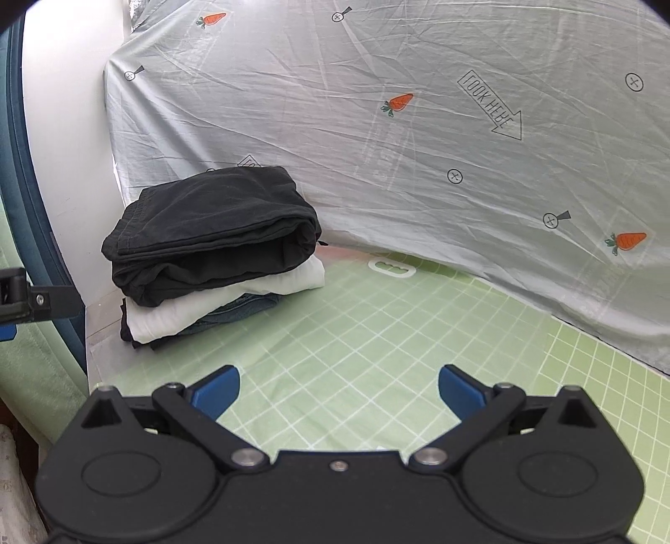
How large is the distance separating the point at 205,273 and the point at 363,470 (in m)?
0.396

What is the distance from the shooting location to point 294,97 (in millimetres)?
567

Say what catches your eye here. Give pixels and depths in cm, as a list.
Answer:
- green grid mat (377, 335): 48.8 cm
- carrot-print sheet (419, 126): 51.8 cm

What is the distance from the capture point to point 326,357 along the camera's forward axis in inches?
18.10

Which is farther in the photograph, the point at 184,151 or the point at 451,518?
the point at 184,151

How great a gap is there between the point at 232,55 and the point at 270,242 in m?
0.470

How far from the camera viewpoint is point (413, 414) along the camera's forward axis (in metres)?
0.374

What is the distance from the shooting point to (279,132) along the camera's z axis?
0.599 meters

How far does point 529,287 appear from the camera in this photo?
520mm

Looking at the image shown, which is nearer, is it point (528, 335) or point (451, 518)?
point (451, 518)

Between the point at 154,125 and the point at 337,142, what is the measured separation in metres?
0.408

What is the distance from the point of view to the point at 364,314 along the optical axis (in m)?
0.531

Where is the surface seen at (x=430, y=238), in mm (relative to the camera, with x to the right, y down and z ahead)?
(172, -105, 602)

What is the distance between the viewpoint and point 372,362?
1.471 ft

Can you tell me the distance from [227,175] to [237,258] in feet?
0.623

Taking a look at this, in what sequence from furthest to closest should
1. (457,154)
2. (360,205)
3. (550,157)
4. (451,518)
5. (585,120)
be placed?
(360,205) > (457,154) > (550,157) > (585,120) > (451,518)

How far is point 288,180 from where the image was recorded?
1.793 feet

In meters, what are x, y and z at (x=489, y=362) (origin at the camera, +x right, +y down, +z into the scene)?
(0.217, 0.105, 0.423)
